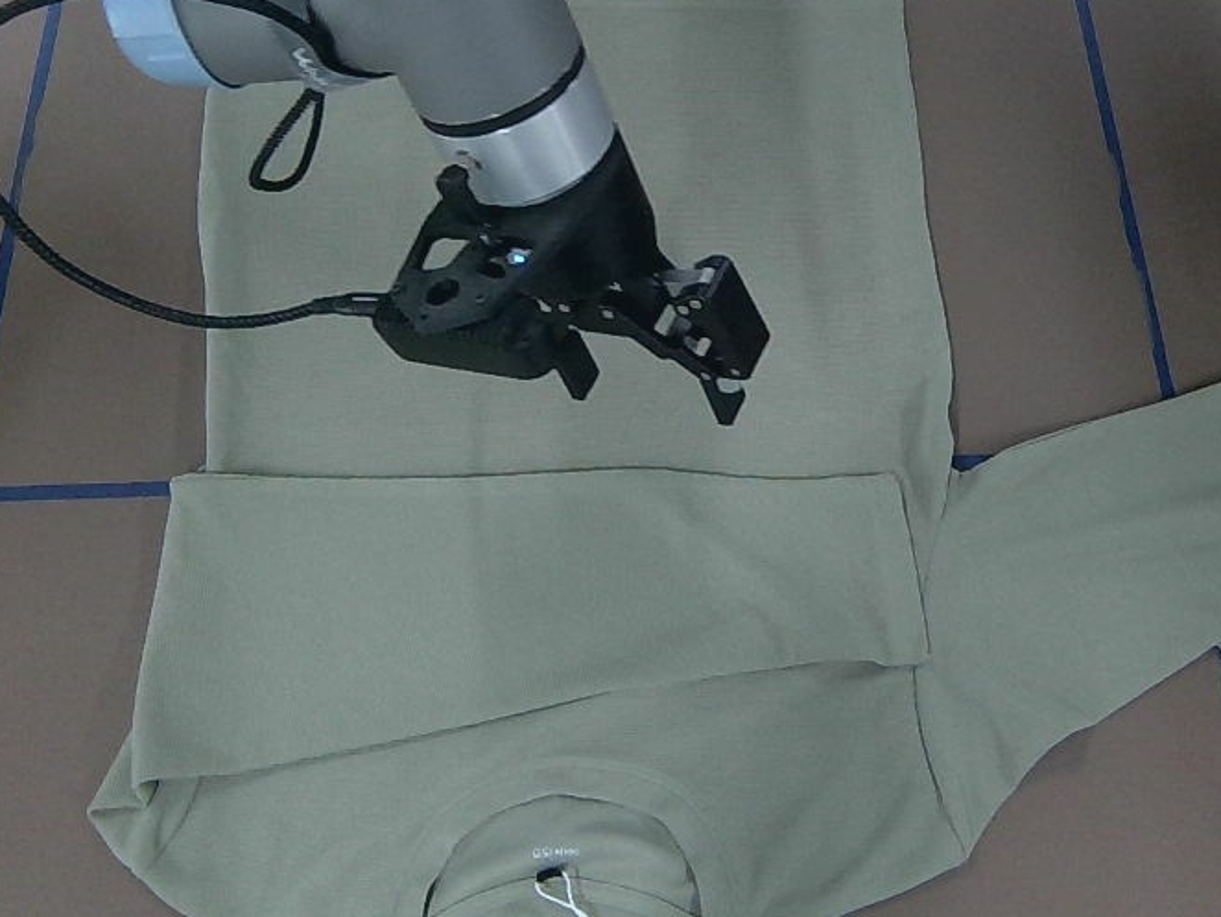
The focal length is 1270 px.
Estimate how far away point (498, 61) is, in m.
0.488
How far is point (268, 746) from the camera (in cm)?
75.1
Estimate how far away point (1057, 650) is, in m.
0.795
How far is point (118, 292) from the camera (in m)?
0.859
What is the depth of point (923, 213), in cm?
91.9
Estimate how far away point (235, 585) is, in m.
0.785
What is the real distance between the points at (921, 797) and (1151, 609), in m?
0.195
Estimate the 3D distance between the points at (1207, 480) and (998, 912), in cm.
30.8
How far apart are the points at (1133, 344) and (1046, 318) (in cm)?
6.2
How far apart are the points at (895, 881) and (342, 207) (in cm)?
56.7
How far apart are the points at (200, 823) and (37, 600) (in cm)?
17.6
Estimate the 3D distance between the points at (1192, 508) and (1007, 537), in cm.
12.5
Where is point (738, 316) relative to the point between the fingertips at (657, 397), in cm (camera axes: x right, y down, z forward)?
3.9, -4.4, -8.5
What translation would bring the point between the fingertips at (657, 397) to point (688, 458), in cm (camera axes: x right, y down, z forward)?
1.9, 5.1, 15.9
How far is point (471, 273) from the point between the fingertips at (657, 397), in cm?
17.7
